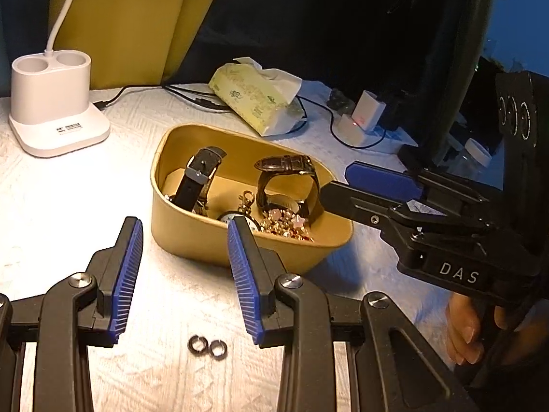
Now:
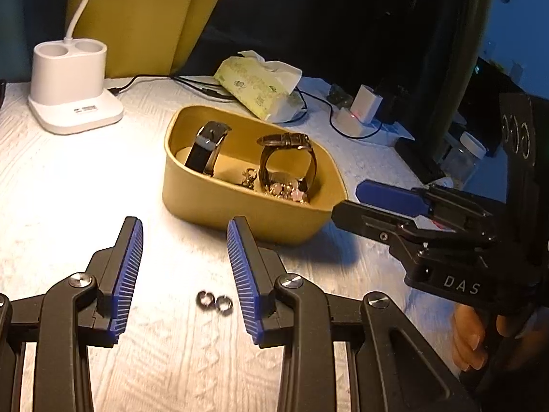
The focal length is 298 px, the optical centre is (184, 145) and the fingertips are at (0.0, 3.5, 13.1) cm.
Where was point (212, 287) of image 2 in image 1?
[205, 330]
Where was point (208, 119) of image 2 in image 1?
[200, 141]
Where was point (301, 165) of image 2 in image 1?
[302, 188]
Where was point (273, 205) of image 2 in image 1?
[272, 241]
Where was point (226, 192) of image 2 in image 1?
[220, 230]
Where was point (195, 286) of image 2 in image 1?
[187, 329]
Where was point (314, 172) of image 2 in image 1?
[316, 195]
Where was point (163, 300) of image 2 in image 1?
[154, 346]
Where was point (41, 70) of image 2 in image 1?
[20, 87]
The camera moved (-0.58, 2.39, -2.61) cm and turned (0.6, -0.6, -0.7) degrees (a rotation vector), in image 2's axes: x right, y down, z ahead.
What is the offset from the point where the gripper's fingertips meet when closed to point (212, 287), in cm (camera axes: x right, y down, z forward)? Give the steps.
Same point in image 1: (205, 330)
Lens distortion: too large to triangulate
Depth by eye ≈ 19.7 cm
Right of the camera ≈ 2.0 cm
Down from the camera ≈ 10.2 cm
Offset = (right, down, depth) - fingertips = (2.0, 10.2, 19.7) - (0.0, 3.5, 13.1) = (2.0, 6.7, 6.6) cm
Between the fingers? no
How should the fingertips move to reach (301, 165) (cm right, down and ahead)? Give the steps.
Same point in image 1: (302, 188)
Lens distortion: small
With the camera's turn undone = (302, 188) rotated by (-0.6, 0.6, 0.7) degrees = (305, 193)
Parallax in y = 193 - 165 = 28 px
Pixels from centre = 193 - 145 = 48 px
Depth = (focal length × move down - pixels from centre × move ahead) / parallax = (298 × 2.39 - 48 × (-2.61)) / 28 = (712.22 - (-125.28)) / 28 = 837.5 / 28 = 29.9 cm
Right of the camera ≈ 12.4 cm
Down from the camera ≈ 2.1 cm
Offset = (right, down, depth) - fingertips = (12.4, 2.1, 29.9) - (0.0, 3.5, 13.1) = (12.4, -1.4, 16.8) cm
Between the fingers? no
